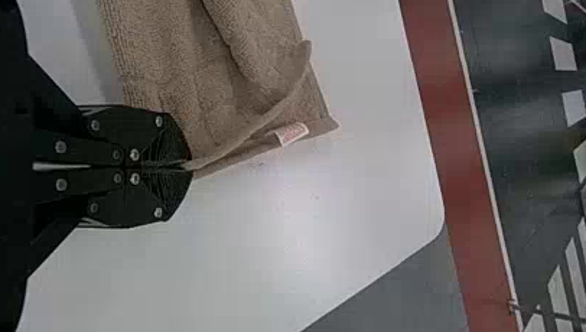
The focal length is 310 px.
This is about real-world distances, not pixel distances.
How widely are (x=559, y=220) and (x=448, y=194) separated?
2982mm

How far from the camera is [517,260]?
2822mm

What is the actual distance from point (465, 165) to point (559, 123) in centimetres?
358.1

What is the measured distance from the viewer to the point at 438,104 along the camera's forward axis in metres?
2.205

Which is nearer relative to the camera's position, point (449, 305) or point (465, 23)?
point (449, 305)

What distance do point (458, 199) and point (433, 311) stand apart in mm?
804

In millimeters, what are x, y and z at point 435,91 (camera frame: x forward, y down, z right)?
(2196, -525, 1003)

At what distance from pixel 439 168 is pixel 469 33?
151.2 cm

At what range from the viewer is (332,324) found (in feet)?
4.359

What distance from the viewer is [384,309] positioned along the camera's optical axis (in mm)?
1550

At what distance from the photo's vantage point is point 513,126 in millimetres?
3229

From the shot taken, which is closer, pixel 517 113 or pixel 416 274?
pixel 416 274

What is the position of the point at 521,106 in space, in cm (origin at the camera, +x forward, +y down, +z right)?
(352.6, -68.4, 260.9)

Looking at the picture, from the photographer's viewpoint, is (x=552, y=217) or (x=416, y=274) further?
(x=552, y=217)

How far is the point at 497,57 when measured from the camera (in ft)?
10.476

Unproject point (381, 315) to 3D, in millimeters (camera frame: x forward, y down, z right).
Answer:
(1528, 732, 434)

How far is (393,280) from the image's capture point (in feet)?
5.309

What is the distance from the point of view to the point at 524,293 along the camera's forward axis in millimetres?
2834

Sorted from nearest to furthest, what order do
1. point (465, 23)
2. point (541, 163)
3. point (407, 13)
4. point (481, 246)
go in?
1. point (407, 13)
2. point (481, 246)
3. point (465, 23)
4. point (541, 163)

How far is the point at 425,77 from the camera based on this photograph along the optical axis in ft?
6.980

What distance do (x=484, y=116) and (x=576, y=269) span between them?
3.067 meters

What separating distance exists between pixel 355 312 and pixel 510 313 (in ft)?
6.481

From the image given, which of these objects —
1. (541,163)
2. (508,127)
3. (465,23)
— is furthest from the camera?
(541,163)
